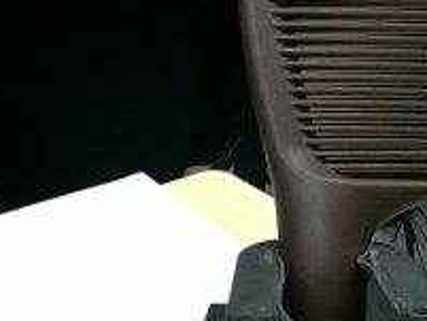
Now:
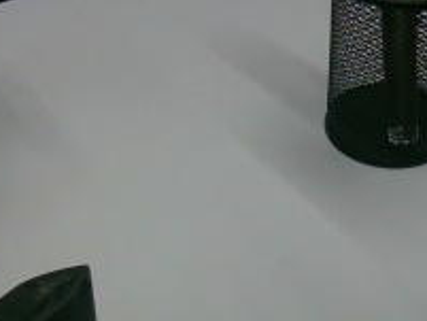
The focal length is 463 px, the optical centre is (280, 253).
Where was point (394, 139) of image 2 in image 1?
out of view
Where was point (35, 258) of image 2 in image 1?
out of view
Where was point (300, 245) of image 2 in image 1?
out of view
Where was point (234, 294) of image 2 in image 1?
out of view
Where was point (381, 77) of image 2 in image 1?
out of view
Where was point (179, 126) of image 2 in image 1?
out of view
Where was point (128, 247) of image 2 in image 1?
out of view
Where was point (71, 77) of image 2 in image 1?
out of view
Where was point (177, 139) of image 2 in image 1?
out of view
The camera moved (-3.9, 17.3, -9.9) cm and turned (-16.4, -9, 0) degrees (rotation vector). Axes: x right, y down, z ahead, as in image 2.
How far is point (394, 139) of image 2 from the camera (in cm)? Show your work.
In image 1: out of view, so can't triangulate
Depth by eye ≈ 26.3 cm
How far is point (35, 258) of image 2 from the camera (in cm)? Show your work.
In image 1: out of view, so can't triangulate
Depth by eye ≈ 24.7 cm
